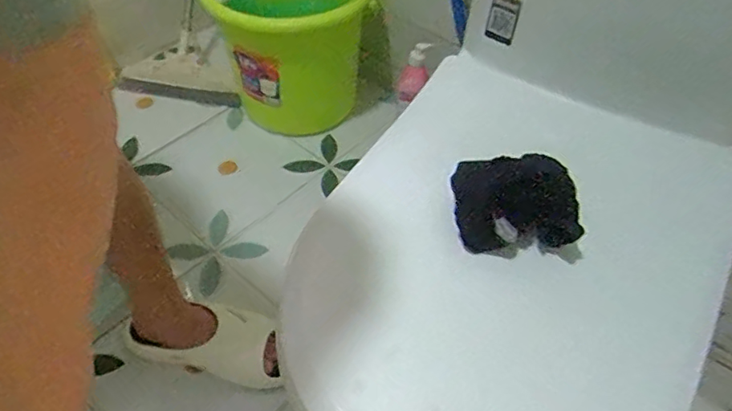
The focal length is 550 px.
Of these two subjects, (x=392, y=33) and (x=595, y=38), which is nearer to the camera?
(x=595, y=38)

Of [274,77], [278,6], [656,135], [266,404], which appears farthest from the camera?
[278,6]

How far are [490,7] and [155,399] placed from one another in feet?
2.371

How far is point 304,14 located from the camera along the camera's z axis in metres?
1.179

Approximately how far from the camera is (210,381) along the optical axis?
829 millimetres

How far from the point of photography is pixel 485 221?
1.550 feet

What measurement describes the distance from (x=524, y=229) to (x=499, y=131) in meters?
0.361

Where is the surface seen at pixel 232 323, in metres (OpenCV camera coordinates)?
(-0.210, 0.185, 0.860)

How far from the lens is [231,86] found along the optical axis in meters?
1.289

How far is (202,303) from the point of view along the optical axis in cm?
88.0

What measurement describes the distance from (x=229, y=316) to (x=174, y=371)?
0.112 m

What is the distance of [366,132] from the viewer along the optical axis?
1.254 m

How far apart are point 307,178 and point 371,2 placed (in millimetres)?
384

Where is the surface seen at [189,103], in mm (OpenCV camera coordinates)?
(-422, -243, 1313)

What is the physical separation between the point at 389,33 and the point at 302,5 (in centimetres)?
20.7

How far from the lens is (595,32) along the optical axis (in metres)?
0.829

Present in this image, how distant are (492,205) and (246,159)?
0.831 meters

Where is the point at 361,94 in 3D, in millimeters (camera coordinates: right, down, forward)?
(-10, -253, 1247)

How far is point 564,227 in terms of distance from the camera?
1.488 ft

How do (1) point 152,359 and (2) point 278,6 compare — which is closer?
(1) point 152,359

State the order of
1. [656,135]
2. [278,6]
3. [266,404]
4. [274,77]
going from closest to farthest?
[656,135], [266,404], [274,77], [278,6]

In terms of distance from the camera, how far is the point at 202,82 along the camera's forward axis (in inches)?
51.54

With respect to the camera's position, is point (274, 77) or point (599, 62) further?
point (274, 77)
